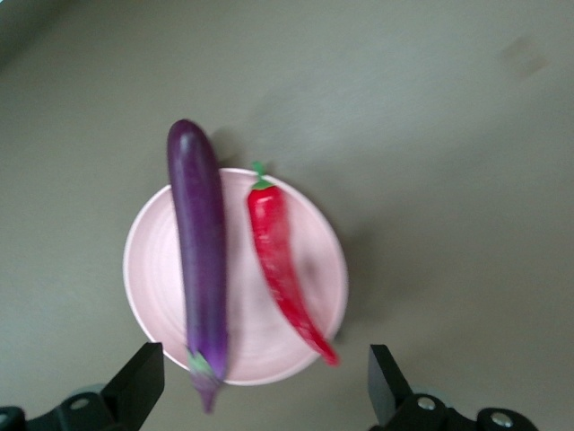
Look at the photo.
Q1. Given the point at 26,209 and the point at 138,31, return the one farther from the camera. Reply in plain English.
A1. Between the point at 138,31 and the point at 26,209, the one that lies farther from the camera is the point at 26,209.

Q2. Given the point at 114,260 and the point at 394,184, return the one farther from the camera. Reply in plain English.
A2. Between the point at 394,184 and the point at 114,260, the one that lies farther from the camera is the point at 114,260.

Q3. What's the distance between the point at 26,209 and the point at 394,184? Report lengths in centimeters. Reply in plain English.
A3. The actual distance between the point at 26,209 and the point at 394,184 is close to 35.6cm.

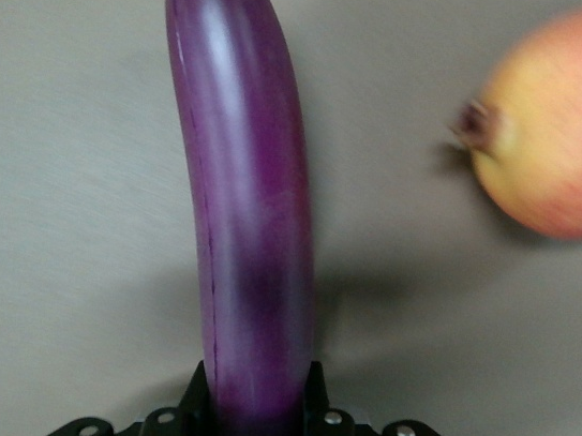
Q4. Given the point at 326,228 and the point at 571,212, return the one farther from the camera. Reply in plain English.
A4. Between the point at 571,212 and the point at 326,228, the one that lies farther from the camera is the point at 326,228.

Q5. Given the point at 482,268 and the point at 214,396, return the one farther from the camera. Reply in plain English.
A5. Between the point at 214,396 and the point at 482,268, the one that lies farther from the camera is the point at 482,268.

Q6. What's the distance between the point at 326,228 and the point at 462,6? Report lengths in centimeters. Reply in plain English.
A6. The actual distance between the point at 326,228 and the point at 462,6 is close to 11.1cm.

